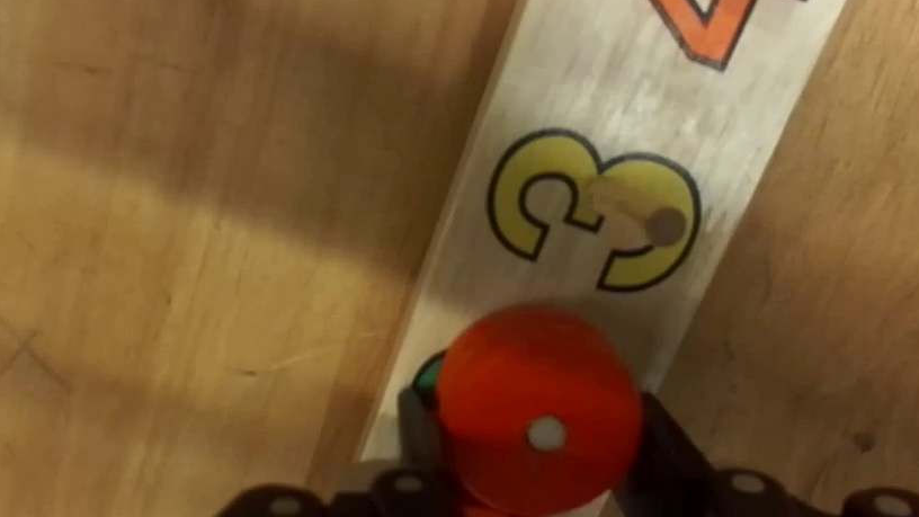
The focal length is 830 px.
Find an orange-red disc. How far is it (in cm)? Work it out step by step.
Position in the image: (517, 377)
Edges: (510, 306), (569, 511)
Size in pixels = sqrt((569 - 510)**2 + (511 - 306)**2) = 213 px
True size ~ 3.9 cm
Distance = focal length * true size / size in pixels = 830 * 3.9 / 213 = 15.2 cm
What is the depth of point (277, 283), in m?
0.171
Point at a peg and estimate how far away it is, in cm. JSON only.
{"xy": [546, 433], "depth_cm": 14.7}
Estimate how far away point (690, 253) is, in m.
0.160
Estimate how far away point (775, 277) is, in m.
0.174
